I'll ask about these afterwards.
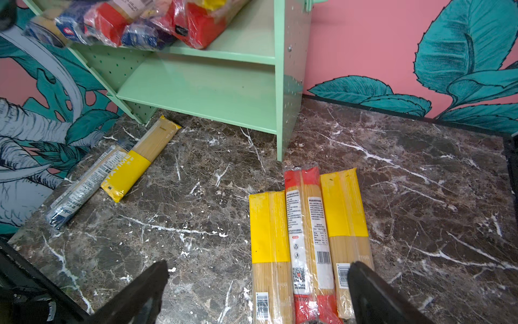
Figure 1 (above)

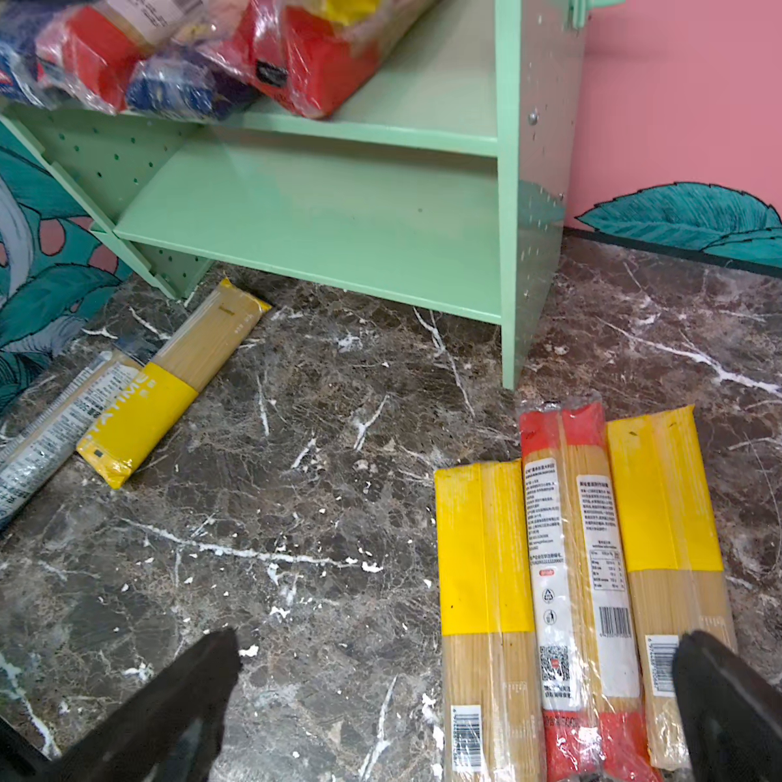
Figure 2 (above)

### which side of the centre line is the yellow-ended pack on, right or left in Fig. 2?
left

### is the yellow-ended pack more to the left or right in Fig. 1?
left

